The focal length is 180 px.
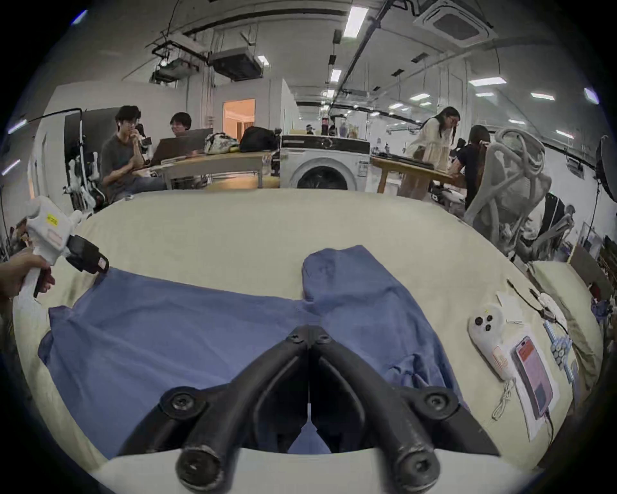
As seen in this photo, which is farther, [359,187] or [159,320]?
[359,187]

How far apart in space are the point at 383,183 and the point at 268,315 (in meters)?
1.23

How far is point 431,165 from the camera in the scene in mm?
1060

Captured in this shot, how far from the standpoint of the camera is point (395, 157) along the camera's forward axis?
109.0cm

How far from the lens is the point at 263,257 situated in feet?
1.12

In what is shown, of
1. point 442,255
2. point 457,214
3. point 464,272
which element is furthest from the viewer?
point 457,214

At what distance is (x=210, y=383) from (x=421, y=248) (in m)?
0.49

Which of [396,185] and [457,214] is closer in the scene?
[457,214]

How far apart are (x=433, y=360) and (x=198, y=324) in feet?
0.98

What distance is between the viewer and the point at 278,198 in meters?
0.70

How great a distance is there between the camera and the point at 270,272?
0.30m

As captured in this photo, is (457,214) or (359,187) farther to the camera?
(359,187)

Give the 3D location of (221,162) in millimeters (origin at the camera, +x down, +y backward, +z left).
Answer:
(-485, -897, 497)

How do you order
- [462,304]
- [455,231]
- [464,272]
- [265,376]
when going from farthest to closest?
[455,231] > [464,272] > [462,304] > [265,376]

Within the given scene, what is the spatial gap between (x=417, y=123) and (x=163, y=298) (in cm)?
855.6

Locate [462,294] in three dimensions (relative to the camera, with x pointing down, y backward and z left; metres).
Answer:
(0.091, -0.264, -0.300)

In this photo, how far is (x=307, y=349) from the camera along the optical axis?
3.37 inches

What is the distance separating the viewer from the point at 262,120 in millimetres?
4706

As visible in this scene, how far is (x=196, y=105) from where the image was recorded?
145.48 inches

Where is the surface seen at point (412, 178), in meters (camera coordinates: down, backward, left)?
(-0.768, -1.754, -1.175)

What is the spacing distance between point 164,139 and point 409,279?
1343 mm

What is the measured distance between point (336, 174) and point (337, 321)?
3.577 feet

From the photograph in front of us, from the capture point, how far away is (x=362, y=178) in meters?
1.13
